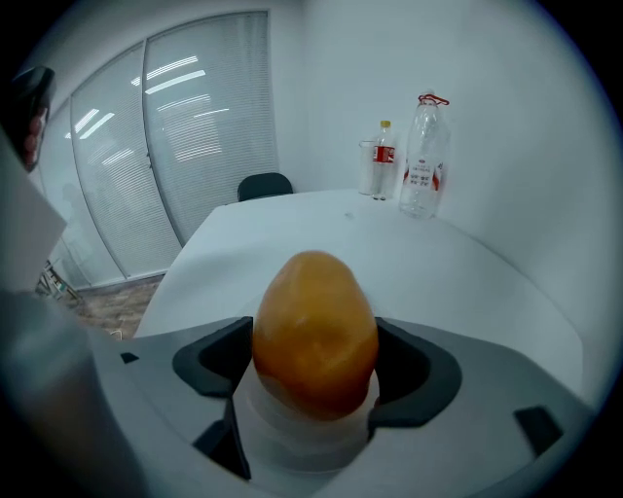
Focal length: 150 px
- the point at (208, 286) z-depth: 17.9 cm
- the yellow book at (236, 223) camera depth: not in the image
- the food at (314, 331) depth: 5.7 cm
